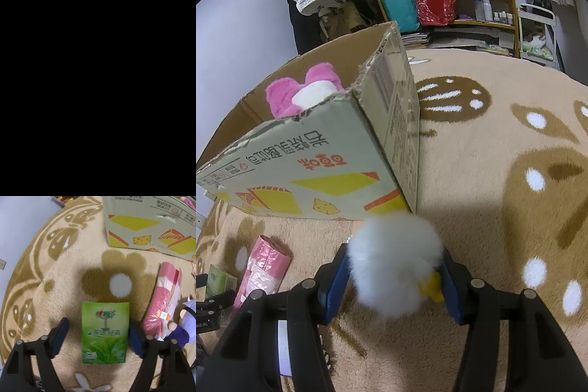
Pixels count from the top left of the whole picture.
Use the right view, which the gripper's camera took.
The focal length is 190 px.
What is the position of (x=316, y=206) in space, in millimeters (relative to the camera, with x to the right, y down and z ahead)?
(-58, 8, 134)

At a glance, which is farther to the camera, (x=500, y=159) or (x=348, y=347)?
(x=500, y=159)

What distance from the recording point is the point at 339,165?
0.084 m

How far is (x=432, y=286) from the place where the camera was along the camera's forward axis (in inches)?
3.25

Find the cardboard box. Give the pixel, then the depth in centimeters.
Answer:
(321, 168), 8.7 centimeters

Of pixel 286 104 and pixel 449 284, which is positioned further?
pixel 286 104

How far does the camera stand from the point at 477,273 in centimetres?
10.8

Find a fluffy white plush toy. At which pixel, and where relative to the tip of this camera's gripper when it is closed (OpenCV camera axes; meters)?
(393,265), offset (-0.001, -0.007, -0.045)

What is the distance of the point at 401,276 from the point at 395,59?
12.9 centimetres

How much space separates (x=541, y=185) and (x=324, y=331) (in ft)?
0.710

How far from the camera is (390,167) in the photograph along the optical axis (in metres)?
0.085

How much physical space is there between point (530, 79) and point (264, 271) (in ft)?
1.437

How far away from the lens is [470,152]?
0.154 metres

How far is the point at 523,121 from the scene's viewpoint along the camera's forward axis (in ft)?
0.505

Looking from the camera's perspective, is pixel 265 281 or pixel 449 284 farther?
pixel 265 281

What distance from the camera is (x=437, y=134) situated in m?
0.176

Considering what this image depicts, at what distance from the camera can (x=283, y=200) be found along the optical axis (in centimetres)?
13.1

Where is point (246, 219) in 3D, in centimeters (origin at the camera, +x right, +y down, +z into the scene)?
(-21.5, 3.2, 21.0)

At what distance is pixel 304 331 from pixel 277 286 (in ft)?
0.439
